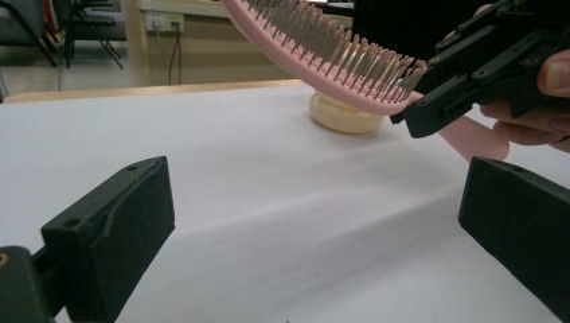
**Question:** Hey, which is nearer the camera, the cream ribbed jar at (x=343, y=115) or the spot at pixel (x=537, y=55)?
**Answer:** Looking at the cream ribbed jar at (x=343, y=115) and the spot at pixel (x=537, y=55), what sits nearer the lens is the spot at pixel (x=537, y=55).

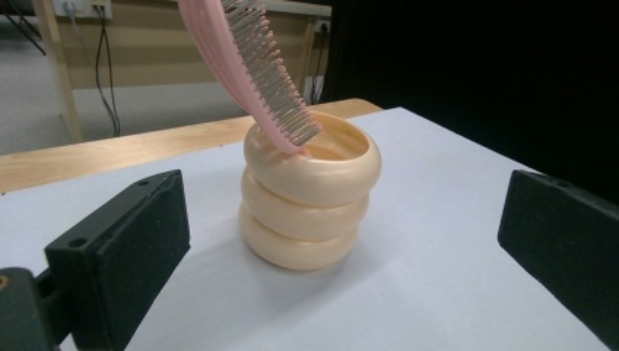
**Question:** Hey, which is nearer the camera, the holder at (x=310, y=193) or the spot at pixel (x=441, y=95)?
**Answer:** Looking at the holder at (x=310, y=193) and the spot at pixel (x=441, y=95), what sits nearer the lens is the holder at (x=310, y=193).

